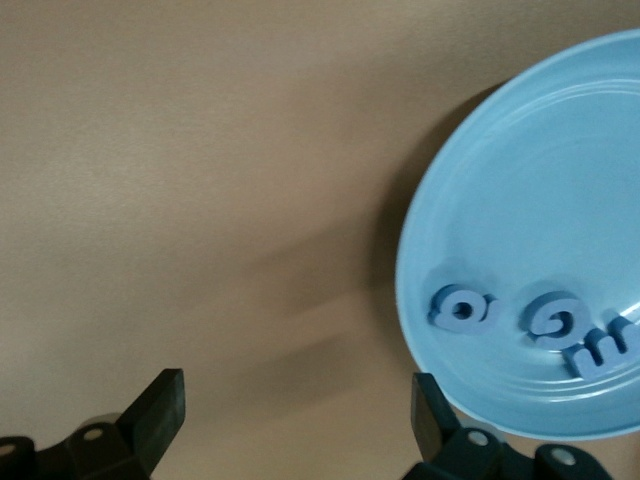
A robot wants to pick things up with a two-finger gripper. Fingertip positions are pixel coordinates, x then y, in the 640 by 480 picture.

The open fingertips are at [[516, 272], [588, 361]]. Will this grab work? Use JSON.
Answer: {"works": false, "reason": "blocked"}

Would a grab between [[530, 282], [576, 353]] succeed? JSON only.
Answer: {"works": false, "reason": "blocked"}

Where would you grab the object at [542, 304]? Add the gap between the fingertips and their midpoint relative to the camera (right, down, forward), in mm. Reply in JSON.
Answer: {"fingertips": [[517, 354], [592, 281]], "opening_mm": 55, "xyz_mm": [124, 40, 207]}

